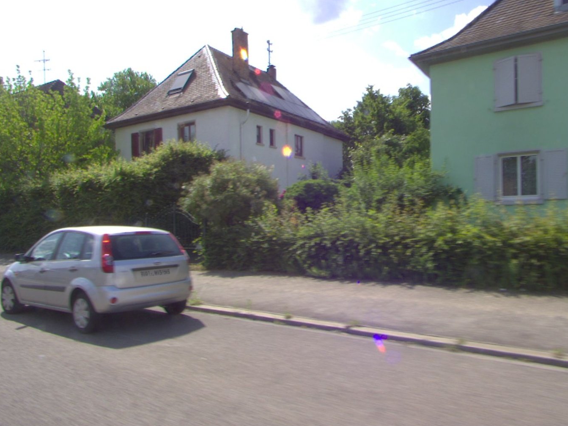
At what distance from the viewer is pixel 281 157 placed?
926 inches

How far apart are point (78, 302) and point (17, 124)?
58.5ft

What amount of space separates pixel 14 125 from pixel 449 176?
19814mm

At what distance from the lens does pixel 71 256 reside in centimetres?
659

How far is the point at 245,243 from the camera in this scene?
1199 cm

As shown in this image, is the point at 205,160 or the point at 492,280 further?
the point at 205,160

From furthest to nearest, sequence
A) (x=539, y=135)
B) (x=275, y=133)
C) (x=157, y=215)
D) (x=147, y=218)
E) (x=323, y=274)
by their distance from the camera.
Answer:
(x=275, y=133) > (x=157, y=215) > (x=147, y=218) > (x=539, y=135) > (x=323, y=274)

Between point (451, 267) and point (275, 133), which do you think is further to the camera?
point (275, 133)

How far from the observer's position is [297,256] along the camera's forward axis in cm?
1085

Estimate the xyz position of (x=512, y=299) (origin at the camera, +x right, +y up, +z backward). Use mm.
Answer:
(4065, -1475, -6981)

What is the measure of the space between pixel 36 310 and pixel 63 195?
38.6 feet

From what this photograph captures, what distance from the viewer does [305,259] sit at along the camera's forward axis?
1076cm

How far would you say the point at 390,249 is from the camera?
9.55 meters

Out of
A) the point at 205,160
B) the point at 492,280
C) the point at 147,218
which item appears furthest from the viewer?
the point at 205,160

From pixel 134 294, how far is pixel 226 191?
22.9 feet

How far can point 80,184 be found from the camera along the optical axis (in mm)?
17001

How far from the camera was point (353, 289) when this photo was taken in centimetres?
856

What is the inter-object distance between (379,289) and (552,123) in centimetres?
849

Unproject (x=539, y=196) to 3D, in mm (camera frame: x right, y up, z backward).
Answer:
(8145, 502, -12519)

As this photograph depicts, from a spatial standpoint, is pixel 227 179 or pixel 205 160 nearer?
pixel 227 179

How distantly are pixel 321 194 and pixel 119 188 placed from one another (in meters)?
7.43

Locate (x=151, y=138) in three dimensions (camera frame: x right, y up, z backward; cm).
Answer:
(-736, 403, -2439)

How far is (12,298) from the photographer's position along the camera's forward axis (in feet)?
25.1
